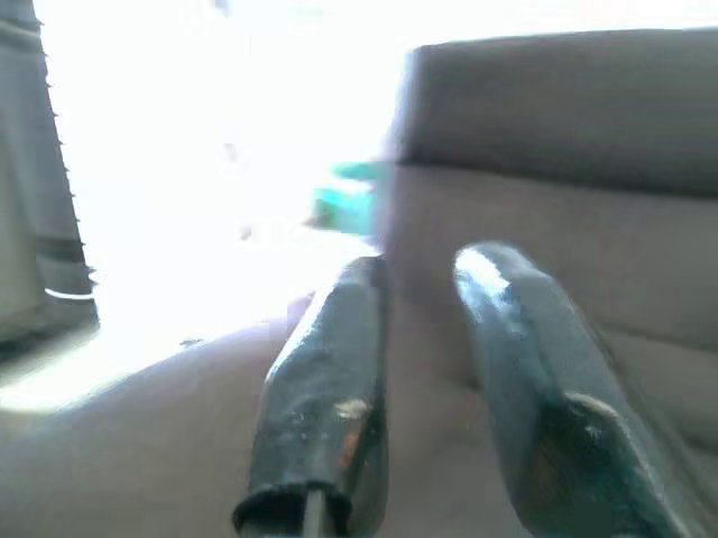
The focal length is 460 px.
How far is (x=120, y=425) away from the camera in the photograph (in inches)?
13.62

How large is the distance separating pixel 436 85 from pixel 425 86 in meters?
0.019

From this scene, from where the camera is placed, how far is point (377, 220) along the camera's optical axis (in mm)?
817

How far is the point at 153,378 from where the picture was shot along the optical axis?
0.400m

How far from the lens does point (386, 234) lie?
78.9cm

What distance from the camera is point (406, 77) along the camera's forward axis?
77.7 centimetres

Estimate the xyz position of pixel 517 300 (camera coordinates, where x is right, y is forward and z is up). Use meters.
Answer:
(0.026, 0.071, -0.006)

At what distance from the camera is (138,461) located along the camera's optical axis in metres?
0.320

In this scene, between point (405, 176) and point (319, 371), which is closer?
point (319, 371)

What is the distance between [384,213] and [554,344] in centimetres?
74.2

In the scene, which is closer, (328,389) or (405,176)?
(328,389)

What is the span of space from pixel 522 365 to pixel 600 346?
1.1cm

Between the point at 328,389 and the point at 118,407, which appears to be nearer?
the point at 328,389

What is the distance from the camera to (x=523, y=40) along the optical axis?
28.94 inches

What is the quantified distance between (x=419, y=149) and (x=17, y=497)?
678 mm

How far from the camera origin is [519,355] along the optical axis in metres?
0.064

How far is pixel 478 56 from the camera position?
28.98 inches

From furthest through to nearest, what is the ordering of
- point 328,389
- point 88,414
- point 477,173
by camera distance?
point 477,173 > point 88,414 > point 328,389

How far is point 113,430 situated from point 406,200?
55.3 cm

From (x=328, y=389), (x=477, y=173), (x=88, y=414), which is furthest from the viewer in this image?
(x=477, y=173)

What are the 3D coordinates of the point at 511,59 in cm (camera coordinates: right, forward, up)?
(25.2, 73.3, 33.0)

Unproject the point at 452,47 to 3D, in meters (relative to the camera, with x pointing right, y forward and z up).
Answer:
(0.160, 0.747, 0.357)

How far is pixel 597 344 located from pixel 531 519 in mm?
30
